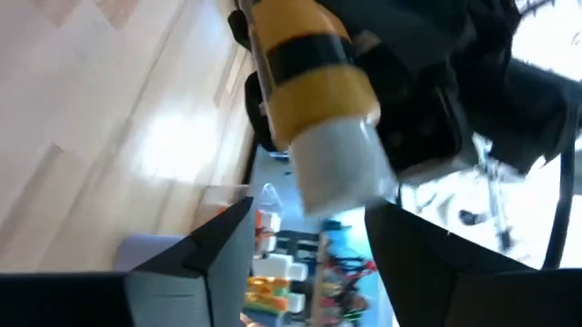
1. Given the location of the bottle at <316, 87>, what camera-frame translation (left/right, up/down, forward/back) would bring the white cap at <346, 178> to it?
left: 0.8 cm, up: 2.5 cm, forward: 0.4 cm
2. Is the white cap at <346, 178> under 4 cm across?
yes
